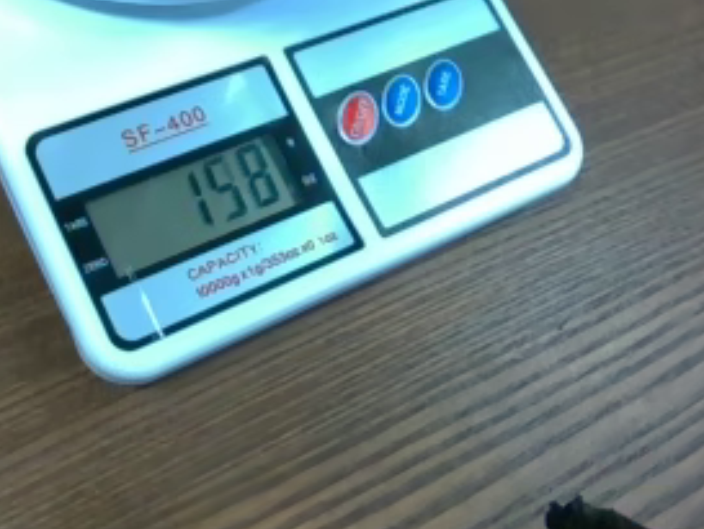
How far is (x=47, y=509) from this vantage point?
0.18 meters

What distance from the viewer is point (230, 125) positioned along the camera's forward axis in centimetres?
20.5

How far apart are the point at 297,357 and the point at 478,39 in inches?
4.08

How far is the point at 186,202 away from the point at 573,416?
11.7 centimetres

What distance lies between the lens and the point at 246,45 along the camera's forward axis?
21.3 centimetres

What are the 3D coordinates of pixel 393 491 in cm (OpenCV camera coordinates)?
(0.9, 5.5, 20.9)

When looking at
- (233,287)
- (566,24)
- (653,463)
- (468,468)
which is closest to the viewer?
(233,287)

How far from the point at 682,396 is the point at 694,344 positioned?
17mm

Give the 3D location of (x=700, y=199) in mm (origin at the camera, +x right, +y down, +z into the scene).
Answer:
(104, -20, 280)

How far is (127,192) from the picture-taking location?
19.0cm

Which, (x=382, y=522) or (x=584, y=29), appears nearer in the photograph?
(x=382, y=522)

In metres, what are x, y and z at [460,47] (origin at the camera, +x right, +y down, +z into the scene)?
(0.029, -0.060, 0.241)

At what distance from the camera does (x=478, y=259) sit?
24.3cm

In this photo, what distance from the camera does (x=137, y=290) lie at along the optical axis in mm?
185

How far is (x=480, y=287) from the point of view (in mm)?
240

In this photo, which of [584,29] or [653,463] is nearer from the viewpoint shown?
[653,463]

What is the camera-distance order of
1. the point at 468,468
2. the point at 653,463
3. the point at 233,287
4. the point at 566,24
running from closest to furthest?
the point at 233,287
the point at 468,468
the point at 653,463
the point at 566,24

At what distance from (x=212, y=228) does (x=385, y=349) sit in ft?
0.19

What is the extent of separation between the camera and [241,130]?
20.6cm

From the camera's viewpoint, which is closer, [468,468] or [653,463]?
[468,468]

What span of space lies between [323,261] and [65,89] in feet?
0.24

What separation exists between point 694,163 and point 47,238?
20.4cm

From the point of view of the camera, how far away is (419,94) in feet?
0.76
